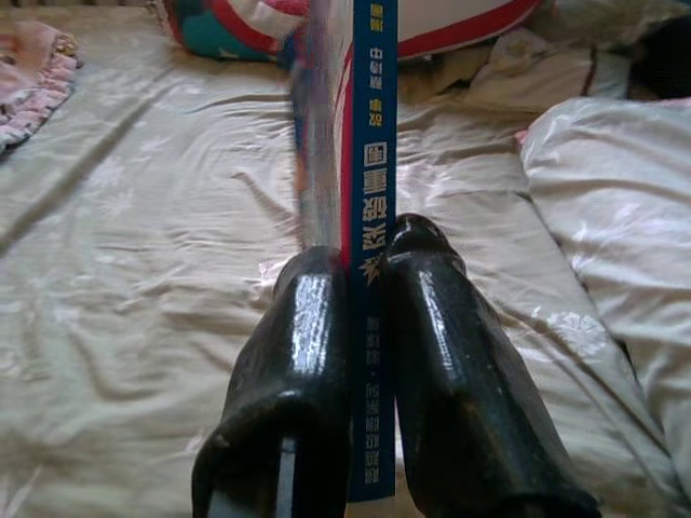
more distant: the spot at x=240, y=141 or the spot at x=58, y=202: the spot at x=240, y=141
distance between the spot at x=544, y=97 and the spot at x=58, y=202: 35.7 in
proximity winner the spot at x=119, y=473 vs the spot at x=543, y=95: the spot at x=119, y=473
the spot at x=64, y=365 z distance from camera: 18.4 in
